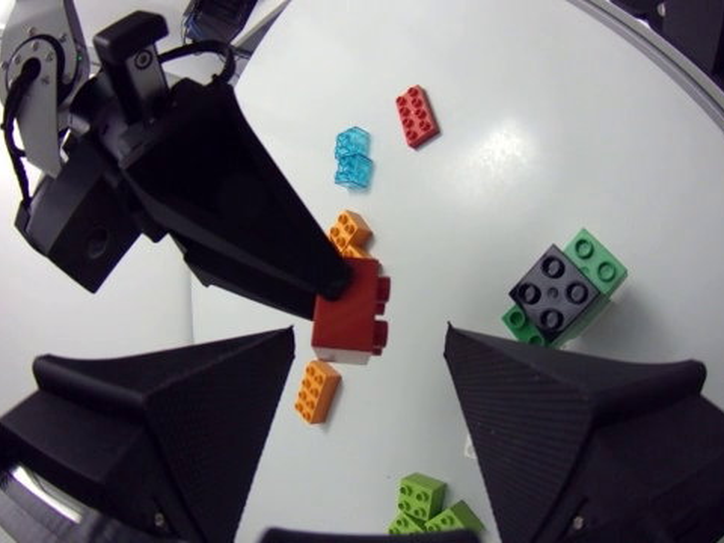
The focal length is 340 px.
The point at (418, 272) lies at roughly 0.28 meters from the camera.
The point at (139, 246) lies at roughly 0.74 meters from the camera.
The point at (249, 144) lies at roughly 0.10 meters from the camera.
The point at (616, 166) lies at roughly 0.17 meters from the camera.
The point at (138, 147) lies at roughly 0.09 meters from the camera.
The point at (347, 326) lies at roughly 0.10 meters from the camera.
